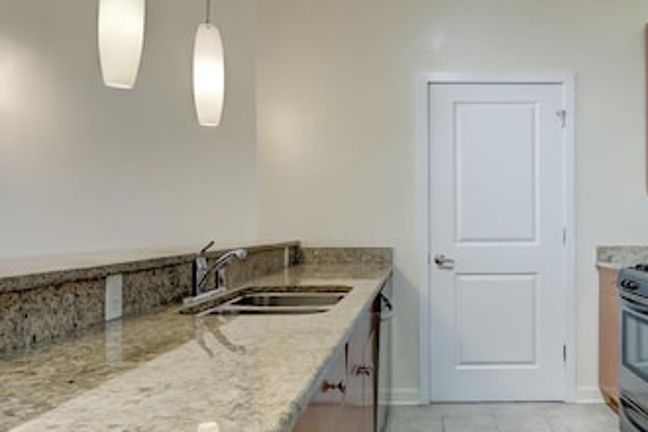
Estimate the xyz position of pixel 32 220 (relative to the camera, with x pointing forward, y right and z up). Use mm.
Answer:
(5311, -2242, -47)

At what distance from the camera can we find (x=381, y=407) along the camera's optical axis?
3011 millimetres

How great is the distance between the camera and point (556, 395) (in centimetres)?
364

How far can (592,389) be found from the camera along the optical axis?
3.61 meters

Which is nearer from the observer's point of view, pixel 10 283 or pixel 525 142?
pixel 10 283

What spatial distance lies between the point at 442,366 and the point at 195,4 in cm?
349

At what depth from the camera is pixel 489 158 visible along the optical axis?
3761mm

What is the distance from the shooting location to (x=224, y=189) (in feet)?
16.9

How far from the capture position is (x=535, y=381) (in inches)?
145

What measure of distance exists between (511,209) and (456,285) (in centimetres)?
61

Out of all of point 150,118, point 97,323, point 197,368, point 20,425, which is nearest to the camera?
point 20,425

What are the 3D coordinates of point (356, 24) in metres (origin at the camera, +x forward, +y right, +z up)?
(3.92, 0.23, 1.22)

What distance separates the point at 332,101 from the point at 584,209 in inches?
68.8

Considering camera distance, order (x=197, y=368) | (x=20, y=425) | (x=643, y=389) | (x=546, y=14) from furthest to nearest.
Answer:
(x=546, y=14)
(x=643, y=389)
(x=197, y=368)
(x=20, y=425)

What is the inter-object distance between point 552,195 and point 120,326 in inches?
111

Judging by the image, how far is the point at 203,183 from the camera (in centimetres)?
517

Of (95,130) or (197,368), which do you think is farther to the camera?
(95,130)

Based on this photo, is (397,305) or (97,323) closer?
(97,323)

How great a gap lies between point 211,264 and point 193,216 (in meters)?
2.83

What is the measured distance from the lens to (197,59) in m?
2.89

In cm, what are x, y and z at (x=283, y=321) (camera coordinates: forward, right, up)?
(174, -10, -30)

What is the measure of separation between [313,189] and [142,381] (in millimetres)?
2890

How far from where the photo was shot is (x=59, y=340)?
1543mm
